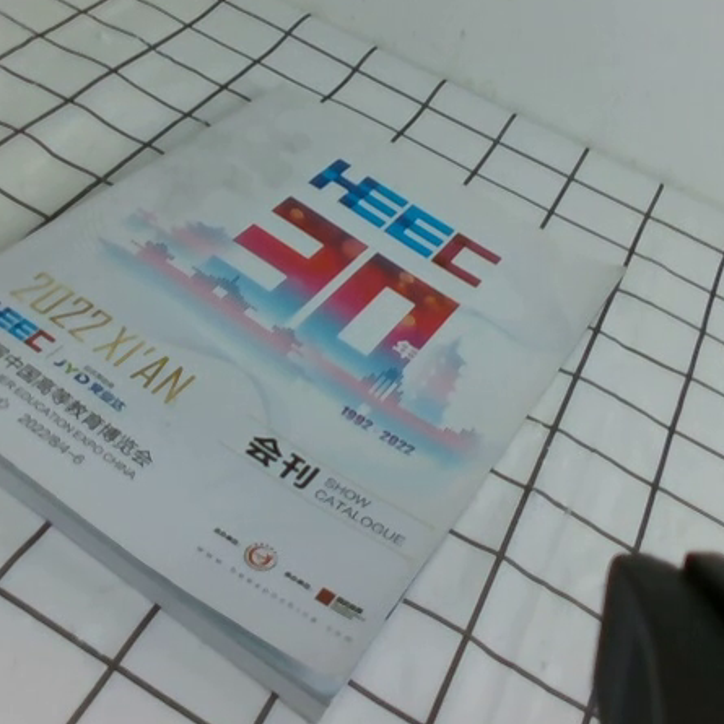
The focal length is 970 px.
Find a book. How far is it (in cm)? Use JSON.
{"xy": [251, 373], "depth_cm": 39.9}
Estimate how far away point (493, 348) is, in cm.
44.6
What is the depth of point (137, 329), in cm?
39.9
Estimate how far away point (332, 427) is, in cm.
38.9
